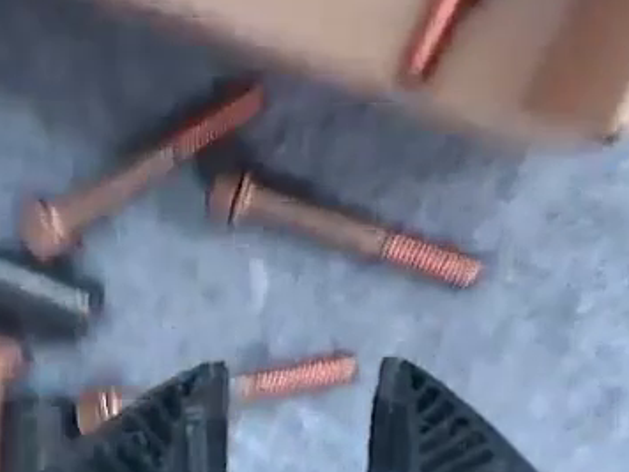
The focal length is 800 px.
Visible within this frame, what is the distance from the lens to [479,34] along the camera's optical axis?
0.679 ft

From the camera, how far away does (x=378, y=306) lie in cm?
21.3

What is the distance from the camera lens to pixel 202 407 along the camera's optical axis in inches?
4.42

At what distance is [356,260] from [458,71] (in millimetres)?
55

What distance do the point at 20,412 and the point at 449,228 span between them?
0.12 meters

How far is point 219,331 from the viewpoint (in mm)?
214

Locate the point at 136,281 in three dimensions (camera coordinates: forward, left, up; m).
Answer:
(0.214, 0.047, -0.012)

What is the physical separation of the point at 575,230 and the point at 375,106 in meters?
0.06

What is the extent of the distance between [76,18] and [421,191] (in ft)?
0.33

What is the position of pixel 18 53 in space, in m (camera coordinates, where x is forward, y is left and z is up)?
(0.212, 0.078, 0.048)

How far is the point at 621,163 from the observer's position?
208 mm

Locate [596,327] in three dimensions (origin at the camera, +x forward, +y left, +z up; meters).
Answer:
(0.212, -0.073, -0.024)

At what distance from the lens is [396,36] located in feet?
0.68

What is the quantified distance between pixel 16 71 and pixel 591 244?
15.7 centimetres

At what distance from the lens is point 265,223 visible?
0.21 meters

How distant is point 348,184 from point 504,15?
5.8 cm

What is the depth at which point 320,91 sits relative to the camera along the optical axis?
0.21 m

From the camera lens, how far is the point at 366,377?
0.21 metres
